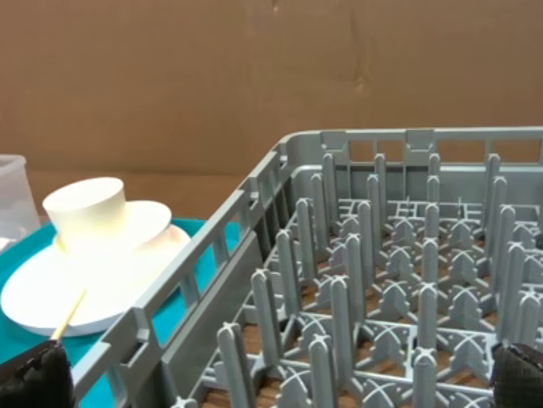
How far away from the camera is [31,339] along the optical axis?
39.5cm

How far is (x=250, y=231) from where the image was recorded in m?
0.401

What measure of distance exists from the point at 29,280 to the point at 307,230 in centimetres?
27.9

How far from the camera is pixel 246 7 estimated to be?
1.910 feet

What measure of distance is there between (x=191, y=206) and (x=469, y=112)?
14.76 inches

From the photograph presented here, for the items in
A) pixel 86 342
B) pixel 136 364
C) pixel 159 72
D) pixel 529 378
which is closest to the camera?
pixel 529 378

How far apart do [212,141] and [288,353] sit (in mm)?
431

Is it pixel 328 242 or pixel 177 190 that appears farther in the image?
pixel 177 190

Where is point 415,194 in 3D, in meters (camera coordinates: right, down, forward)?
(0.159, -0.011, 0.493)

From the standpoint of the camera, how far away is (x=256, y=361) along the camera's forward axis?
32.3 centimetres

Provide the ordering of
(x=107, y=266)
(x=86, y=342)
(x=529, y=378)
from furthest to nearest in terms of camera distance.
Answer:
(x=107, y=266) > (x=86, y=342) > (x=529, y=378)

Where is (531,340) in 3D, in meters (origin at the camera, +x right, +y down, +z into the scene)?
(0.143, 0.075, 0.242)

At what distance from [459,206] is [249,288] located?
0.240 metres

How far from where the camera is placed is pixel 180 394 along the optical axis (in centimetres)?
28.7

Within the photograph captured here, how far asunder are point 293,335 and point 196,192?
14.08 inches

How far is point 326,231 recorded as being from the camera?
0.453 meters

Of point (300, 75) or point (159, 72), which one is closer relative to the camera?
point (300, 75)

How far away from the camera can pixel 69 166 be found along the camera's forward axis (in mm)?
838

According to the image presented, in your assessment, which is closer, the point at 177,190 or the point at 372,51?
the point at 372,51

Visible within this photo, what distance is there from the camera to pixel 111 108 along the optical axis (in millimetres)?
741

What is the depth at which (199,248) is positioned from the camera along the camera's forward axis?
31.8 centimetres

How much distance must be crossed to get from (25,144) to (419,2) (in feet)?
2.425

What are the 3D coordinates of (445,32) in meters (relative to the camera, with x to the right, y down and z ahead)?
(0.198, -0.195, 0.502)
